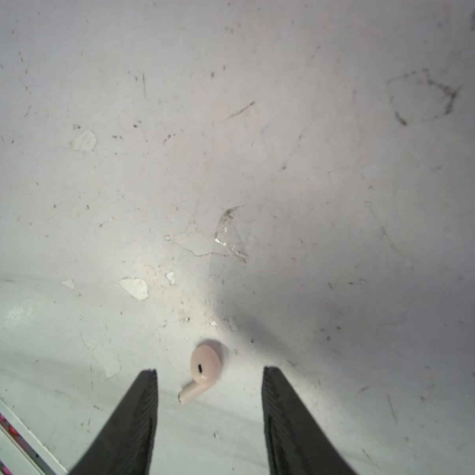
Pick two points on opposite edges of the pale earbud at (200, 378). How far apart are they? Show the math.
Actual size ≈ 2.9 cm
Edges: (194, 398), (211, 347)
Size in the image = sqrt((211 - 194)^2 + (398 - 347)^2) = 54 px
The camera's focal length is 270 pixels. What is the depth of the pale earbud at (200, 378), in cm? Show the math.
Distance = focal length * actual size / size in the image = 270 * 2.9 / 54 = 14.5 cm
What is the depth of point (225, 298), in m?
0.135
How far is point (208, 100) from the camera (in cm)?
13.3
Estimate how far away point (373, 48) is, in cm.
11.2
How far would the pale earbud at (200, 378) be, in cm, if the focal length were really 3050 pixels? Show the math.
Distance = focal length * actual size / size in the image = 3050 * 2.9 / 54 = 163.8 cm
